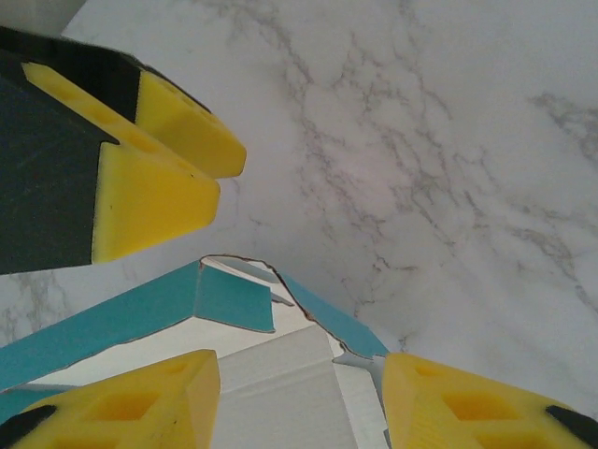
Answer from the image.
Estimate how far from the lens the point at (280, 15) is. A rough figure will do.
Answer: Approx. 0.35 metres
Could you check if the point at (427, 166) is closer to the camera than 0.5 metres? Reply YES or NO.
Answer: YES
From where the camera stands, is the point at (79, 217) or the point at (597, 172) closer?
Answer: The point at (79, 217)
Based on this photo, what's the distance between the point at (416, 364) and the point at (346, 398)? A rough figure will do.
Answer: Approx. 0.18 metres
Given the point at (416, 364) and the point at (388, 96), return the one closer to the camera.
Answer: The point at (416, 364)
Estimate the distance between the camera and the point at (346, 398). A rough figure will do.
Answer: Approx. 0.24 metres
